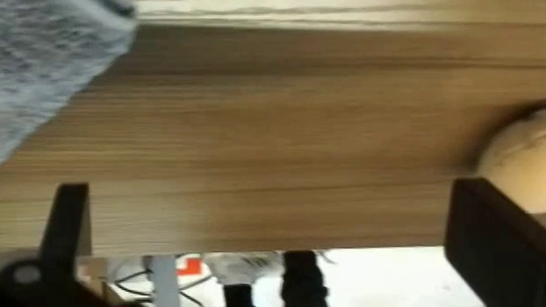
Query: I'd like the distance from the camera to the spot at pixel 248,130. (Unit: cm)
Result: About 25.6 cm.
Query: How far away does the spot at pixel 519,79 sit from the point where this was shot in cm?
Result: About 25.8 cm.
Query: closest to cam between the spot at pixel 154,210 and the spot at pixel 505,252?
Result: The spot at pixel 505,252.
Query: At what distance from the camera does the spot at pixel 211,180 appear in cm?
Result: About 27.7 cm.
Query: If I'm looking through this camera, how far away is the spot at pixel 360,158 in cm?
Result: About 28.1 cm.
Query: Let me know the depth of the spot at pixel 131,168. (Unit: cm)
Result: About 26.2 cm.
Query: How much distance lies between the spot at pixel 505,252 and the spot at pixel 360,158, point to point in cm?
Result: About 13.8 cm.
